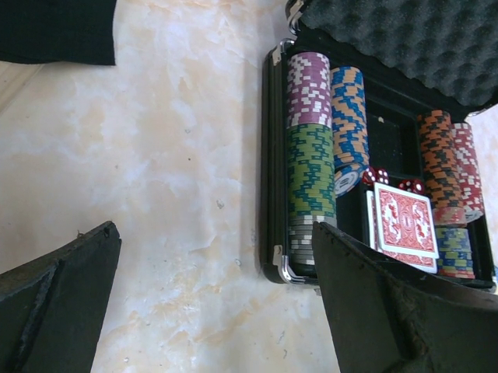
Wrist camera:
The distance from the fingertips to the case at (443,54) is 33.8 cm.
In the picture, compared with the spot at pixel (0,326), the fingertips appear higher.
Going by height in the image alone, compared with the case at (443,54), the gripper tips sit lower.
